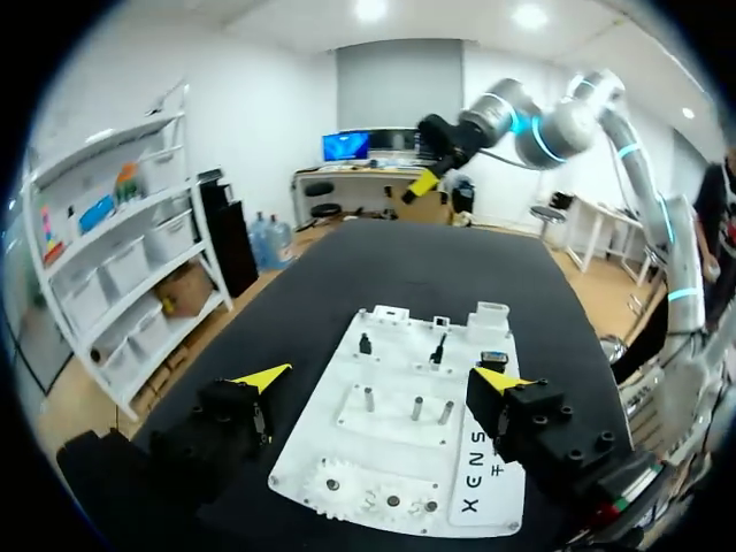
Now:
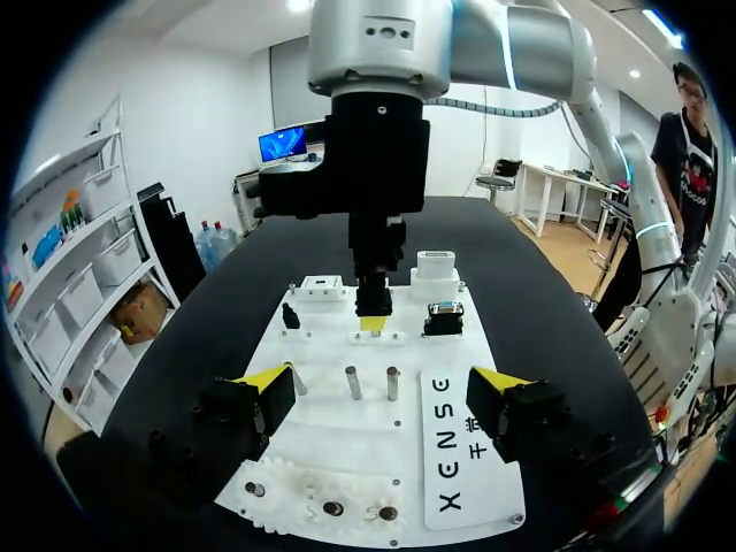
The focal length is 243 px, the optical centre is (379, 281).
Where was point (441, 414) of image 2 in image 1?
[475, 439]
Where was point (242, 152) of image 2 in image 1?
[301, 147]
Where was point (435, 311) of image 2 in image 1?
[485, 357]
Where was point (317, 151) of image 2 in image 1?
[379, 158]
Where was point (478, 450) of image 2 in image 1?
[498, 470]
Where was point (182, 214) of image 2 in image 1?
[239, 202]
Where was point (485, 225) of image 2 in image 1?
[536, 271]
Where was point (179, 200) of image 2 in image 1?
[236, 188]
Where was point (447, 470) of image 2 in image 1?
[473, 482]
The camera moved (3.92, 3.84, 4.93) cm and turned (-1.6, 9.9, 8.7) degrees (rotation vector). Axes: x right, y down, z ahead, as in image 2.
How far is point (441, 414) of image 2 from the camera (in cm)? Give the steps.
Same point in image 1: (475, 439)
Lens distortion: too large to triangulate
Depth ≈ 17.3 cm
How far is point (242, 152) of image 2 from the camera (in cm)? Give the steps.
Same point in image 1: (301, 147)
Lens distortion: too large to triangulate
Depth ≈ 217.5 cm
